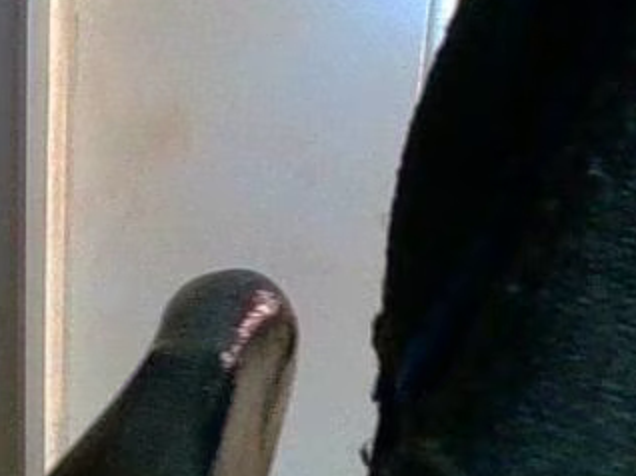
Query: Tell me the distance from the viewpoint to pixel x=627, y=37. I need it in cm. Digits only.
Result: 6.0
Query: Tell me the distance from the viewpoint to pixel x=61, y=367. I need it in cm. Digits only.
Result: 32.1
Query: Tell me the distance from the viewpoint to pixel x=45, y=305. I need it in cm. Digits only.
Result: 31.1
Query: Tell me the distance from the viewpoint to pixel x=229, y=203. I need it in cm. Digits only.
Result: 31.7
